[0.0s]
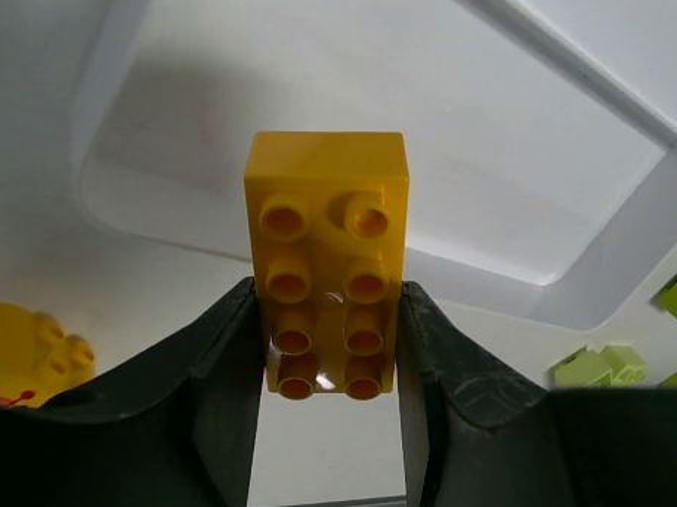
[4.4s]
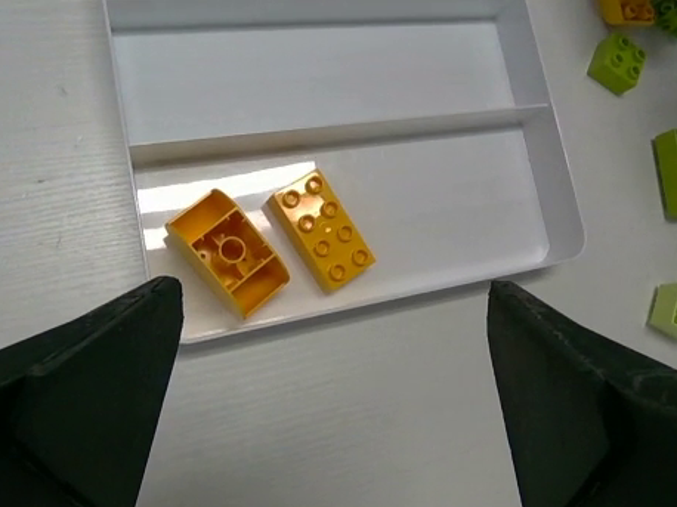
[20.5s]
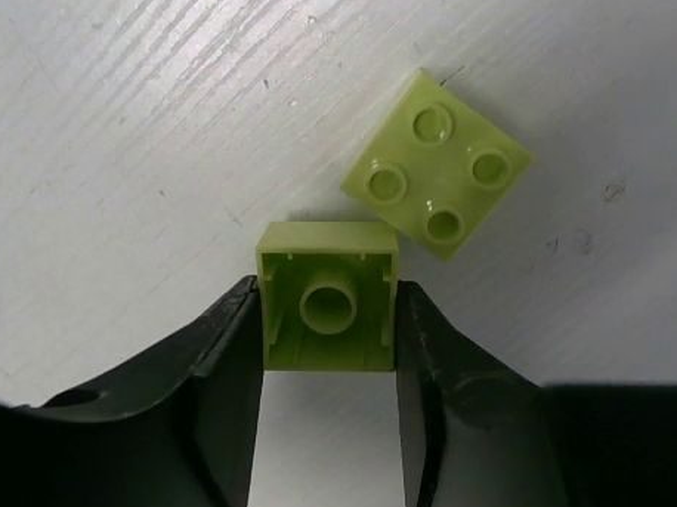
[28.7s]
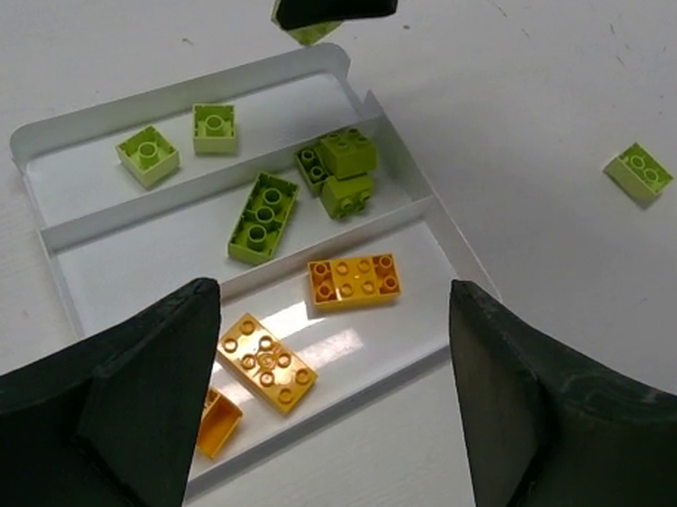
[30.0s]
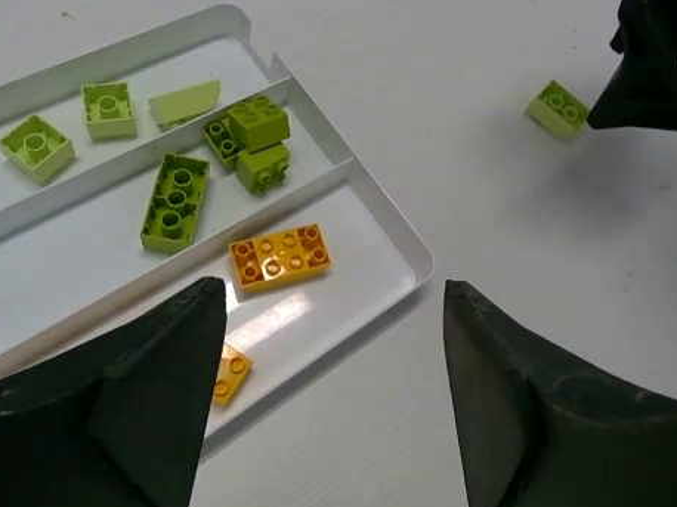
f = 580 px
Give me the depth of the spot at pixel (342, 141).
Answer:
42.2 cm.
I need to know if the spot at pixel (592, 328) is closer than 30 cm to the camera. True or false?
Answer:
False.
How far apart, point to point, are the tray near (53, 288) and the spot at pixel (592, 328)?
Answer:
38.4 cm.
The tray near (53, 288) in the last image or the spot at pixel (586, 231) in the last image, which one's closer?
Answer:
The tray near (53, 288) in the last image.
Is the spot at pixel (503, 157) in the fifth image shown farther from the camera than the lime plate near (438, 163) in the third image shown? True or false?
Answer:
True.
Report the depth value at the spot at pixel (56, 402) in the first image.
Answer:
7.4 cm.
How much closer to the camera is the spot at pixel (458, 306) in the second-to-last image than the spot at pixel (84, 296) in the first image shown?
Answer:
7.2 cm.
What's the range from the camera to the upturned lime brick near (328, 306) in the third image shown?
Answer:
14.3 cm.
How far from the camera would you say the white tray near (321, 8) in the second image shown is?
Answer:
35.8 cm.
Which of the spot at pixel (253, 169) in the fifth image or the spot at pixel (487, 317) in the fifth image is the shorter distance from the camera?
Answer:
The spot at pixel (487, 317) in the fifth image.
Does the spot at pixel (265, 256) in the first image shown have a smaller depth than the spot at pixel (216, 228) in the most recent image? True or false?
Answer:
True.
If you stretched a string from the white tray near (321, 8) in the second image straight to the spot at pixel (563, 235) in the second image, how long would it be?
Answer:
21.6 cm.
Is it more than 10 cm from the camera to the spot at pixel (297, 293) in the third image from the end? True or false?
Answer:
True.
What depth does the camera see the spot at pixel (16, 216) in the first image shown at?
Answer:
17.8 cm.
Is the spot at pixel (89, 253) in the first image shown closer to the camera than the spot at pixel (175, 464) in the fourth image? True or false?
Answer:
False.
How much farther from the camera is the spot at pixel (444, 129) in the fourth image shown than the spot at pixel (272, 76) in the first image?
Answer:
32.7 cm.
